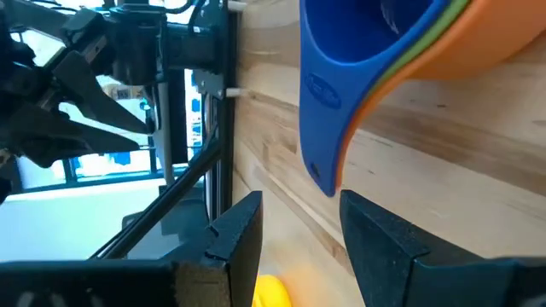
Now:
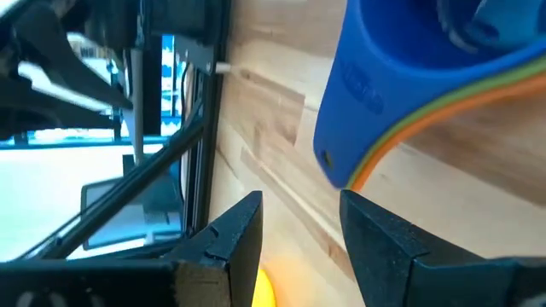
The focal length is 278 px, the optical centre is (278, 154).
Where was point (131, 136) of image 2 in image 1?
[162, 164]
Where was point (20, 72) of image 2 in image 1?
[60, 109]
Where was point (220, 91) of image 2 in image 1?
[233, 114]
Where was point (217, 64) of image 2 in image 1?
[228, 89]
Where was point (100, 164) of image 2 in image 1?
[138, 195]
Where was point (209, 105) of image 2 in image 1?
[223, 127]
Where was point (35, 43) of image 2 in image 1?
[69, 83]
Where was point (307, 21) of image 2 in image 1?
[296, 40]
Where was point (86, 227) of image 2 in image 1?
[121, 244]
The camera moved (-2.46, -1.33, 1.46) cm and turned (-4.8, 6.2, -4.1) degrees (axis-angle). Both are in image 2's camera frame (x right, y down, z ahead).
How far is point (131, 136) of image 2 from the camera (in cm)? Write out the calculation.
In image 1: (162, 164)
Lens distortion: small
Without the rotation = (162, 164) rotated by (4.8, -6.2, 4.1) degrees = (125, 131)
Shift in x = 125 - 131 = -6 px, too small to triangulate
Depth by eye ≈ 73.5 cm
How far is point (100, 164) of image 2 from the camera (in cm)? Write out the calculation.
In image 1: (138, 195)
Lens distortion: small
Without the rotation = (138, 195) rotated by (4.8, -6.2, 4.1) degrees = (97, 162)
Shift in x = 97 - 100 = -3 px, too small to triangulate
Depth by eye ≈ 304.0 cm
